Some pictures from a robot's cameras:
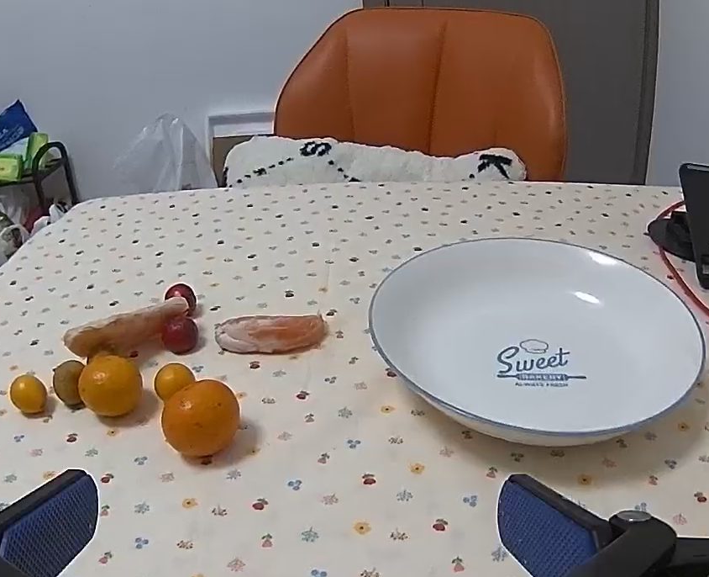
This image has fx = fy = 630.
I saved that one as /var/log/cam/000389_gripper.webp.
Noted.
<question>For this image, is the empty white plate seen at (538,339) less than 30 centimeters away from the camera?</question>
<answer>no</answer>
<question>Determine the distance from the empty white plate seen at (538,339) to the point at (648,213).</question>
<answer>Close to 28.2 centimeters.</answer>
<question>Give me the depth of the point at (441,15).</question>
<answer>The point at (441,15) sits about 95.1 centimeters away.</answer>
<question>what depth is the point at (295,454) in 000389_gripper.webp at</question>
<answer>I'd estimate 32.5 centimeters.</answer>
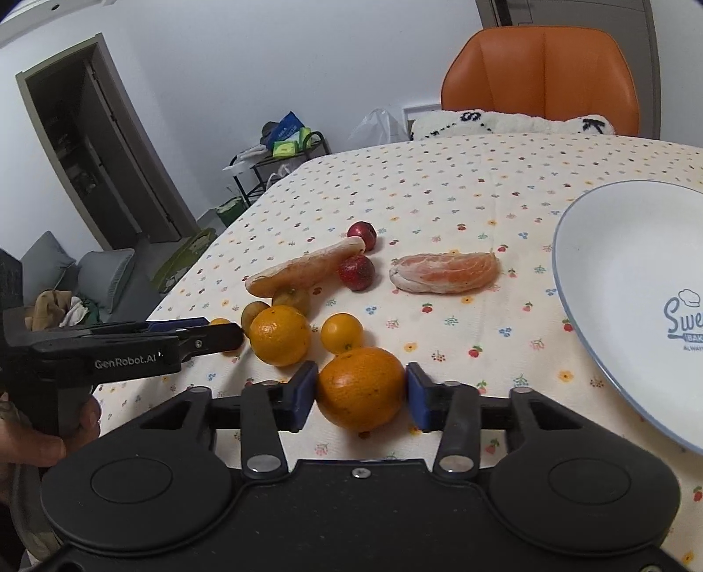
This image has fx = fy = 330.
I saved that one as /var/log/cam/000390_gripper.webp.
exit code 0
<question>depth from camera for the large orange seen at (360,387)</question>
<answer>About 13.3 centimeters.</answer>
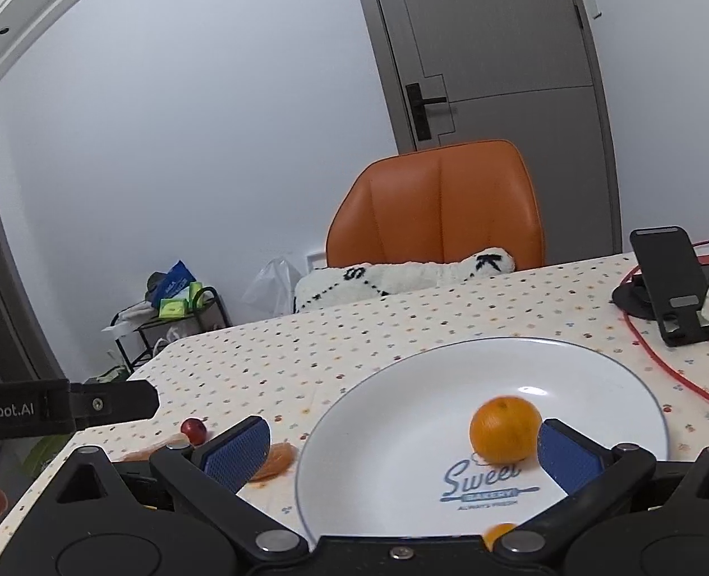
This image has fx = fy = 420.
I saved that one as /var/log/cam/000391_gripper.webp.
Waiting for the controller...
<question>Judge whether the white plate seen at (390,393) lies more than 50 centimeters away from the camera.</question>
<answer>no</answer>
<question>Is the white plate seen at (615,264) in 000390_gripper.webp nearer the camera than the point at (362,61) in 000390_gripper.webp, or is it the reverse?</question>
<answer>Pretty sure it's the white plate seen at (615,264) in 000390_gripper.webp.</answer>
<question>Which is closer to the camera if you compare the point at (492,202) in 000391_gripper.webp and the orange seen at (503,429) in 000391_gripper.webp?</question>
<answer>The orange seen at (503,429) in 000391_gripper.webp, it seems.</answer>
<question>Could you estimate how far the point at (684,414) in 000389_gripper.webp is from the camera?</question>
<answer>About 33.3 centimeters from the camera.</answer>
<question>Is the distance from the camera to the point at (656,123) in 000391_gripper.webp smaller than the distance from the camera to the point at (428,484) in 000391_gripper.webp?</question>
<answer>no</answer>
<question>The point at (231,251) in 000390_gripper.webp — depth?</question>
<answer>I'd say 35.3 centimeters.</answer>
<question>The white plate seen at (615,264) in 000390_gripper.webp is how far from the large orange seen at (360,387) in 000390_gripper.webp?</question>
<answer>It comes to 17.4 centimeters.</answer>
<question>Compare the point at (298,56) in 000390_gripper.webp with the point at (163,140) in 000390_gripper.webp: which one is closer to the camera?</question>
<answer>Pretty sure it's the point at (298,56) in 000390_gripper.webp.</answer>
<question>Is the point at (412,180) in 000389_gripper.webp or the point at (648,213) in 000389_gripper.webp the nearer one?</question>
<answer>The point at (648,213) in 000389_gripper.webp is in front.</answer>
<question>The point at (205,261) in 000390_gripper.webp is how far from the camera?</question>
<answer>Maybe 35.8 centimeters.</answer>
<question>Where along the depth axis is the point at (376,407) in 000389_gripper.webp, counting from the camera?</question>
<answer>Close to 35.6 centimeters.</answer>
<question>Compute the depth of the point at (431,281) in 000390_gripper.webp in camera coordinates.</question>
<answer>It's about 19.9 centimeters away.</answer>
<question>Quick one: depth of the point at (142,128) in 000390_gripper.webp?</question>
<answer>Close to 187.8 centimeters.</answer>
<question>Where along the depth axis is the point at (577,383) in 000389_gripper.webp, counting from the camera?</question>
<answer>Roughly 35.7 centimeters.</answer>
